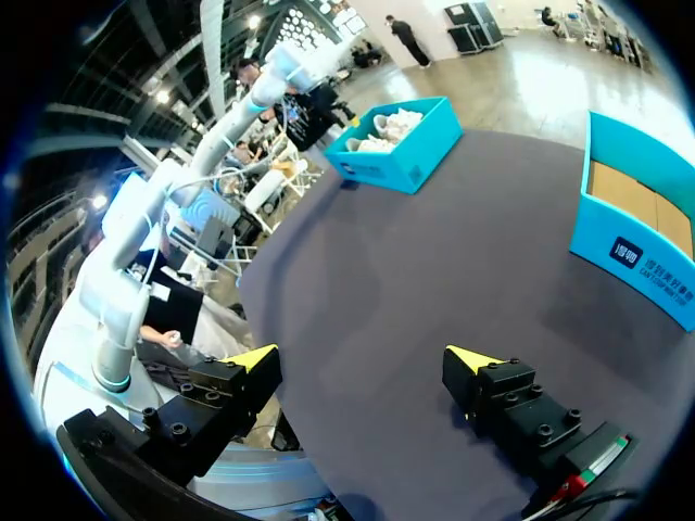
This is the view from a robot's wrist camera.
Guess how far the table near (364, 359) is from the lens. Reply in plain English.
The camera is separated from the table near (364, 359) by 42.6 cm.

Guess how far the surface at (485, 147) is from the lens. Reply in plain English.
The camera is separated from the surface at (485, 147) by 51.1 cm.

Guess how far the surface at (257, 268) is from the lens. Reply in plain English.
The camera is separated from the surface at (257, 268) by 90.7 cm.

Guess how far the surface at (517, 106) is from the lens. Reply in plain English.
The camera is separated from the surface at (517, 106) by 157.2 cm.

